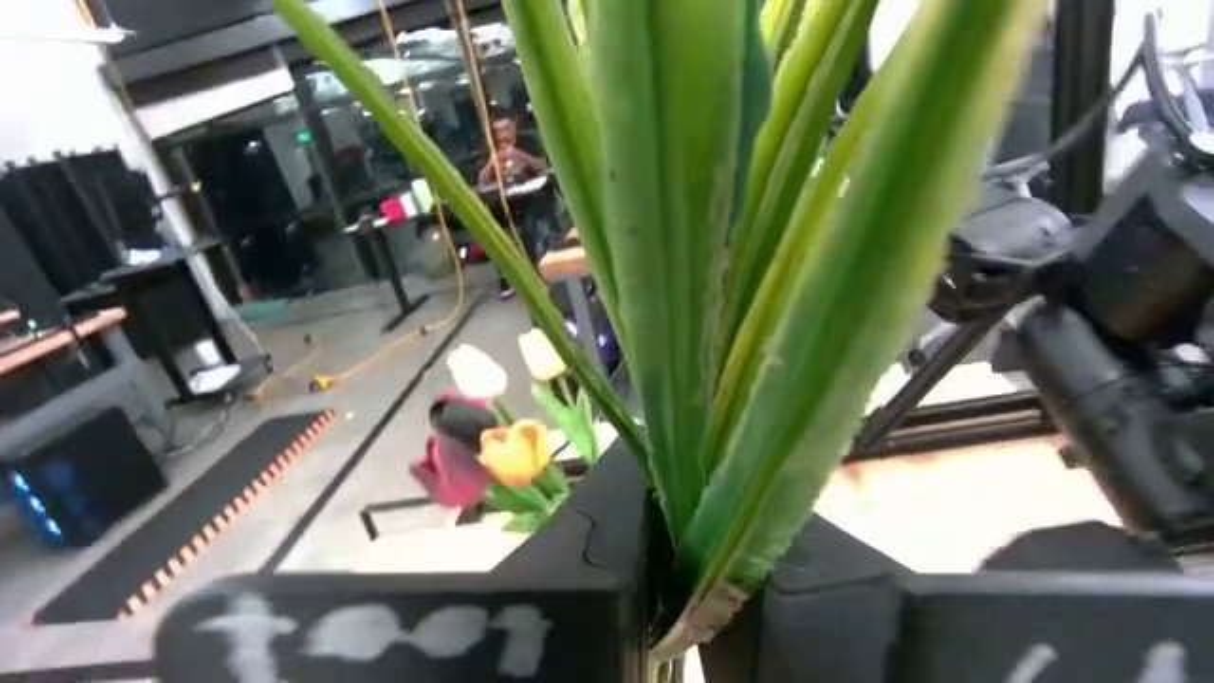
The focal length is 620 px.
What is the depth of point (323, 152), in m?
4.455
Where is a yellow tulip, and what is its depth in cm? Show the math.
Pixel: (516, 454)
Endpoints: (480, 452), (549, 452)
Span in pixels = 549 − 480 = 69 px
Real span ≈ 4.1 cm
Depth = focal length × real span / span in pixels = 620 × 4.1 / 69 = 36.8 cm
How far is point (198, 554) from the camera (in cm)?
229.8
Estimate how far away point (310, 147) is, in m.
4.439
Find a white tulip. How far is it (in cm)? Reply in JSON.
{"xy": [478, 376], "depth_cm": 44.2}
